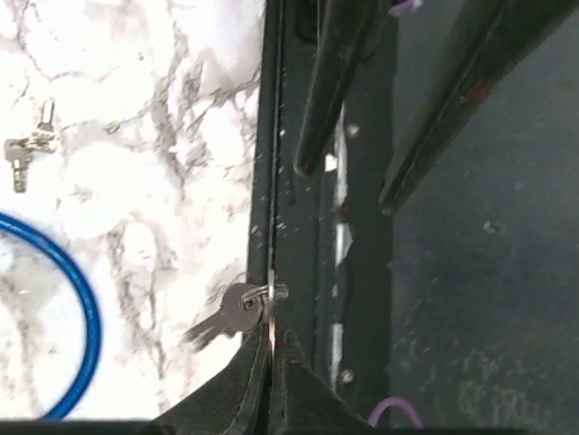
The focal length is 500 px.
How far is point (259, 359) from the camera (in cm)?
11.7
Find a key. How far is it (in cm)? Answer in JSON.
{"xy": [15, 148], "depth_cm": 37.8}
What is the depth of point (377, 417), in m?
0.474
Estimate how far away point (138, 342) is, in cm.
40.2
